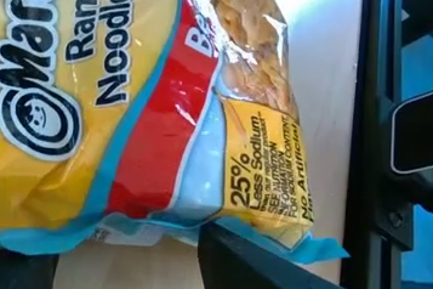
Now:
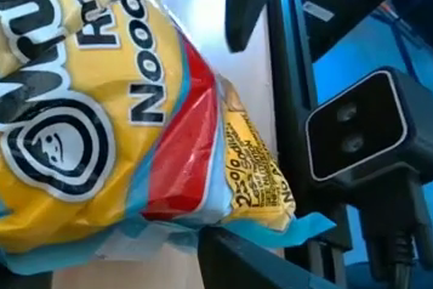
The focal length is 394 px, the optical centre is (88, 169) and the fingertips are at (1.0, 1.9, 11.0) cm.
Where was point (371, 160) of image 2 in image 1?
out of view
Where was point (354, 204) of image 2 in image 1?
[427, 207]
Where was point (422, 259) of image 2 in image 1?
out of view
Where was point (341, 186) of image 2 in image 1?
[423, 183]
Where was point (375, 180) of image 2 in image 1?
out of view
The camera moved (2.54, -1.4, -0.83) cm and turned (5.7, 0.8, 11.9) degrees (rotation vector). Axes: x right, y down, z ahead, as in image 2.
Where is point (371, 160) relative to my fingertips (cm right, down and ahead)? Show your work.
Same point in image 1: out of view, so can't triangulate
Estimated depth ≈ 15.7 cm
Right of the camera = (x − centre x) × depth ÷ focal length = (371 − 88) × 15.7 ÷ 394 = 11.3 cm
Down from the camera = (y − centre y) × depth ÷ focal length = (160 − 169) × 15.7 ÷ 394 = -0.4 cm
From the fingertips = (right, down, depth) − fingertips = (11.3, -0.4, 15.7) − (1.0, 1.9, 11.0) = (10.3, -2.3, 4.7) cm
If I closed now, would that point be between the fingertips? no
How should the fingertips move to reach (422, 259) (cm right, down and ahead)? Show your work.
Same point in image 1: out of view, so can't triangulate
Estimated depth ≈ 14.0 cm
Right of the camera ≈ 12.1 cm
Down from the camera ≈ 3.2 cm
From the fingertips = (right, down, depth) − fingertips = (12.1, 3.2, 14.0) − (1.0, 1.9, 11.0) = (11.1, 1.3, 3.0) cm
If I closed now, would that point be between the fingertips? no
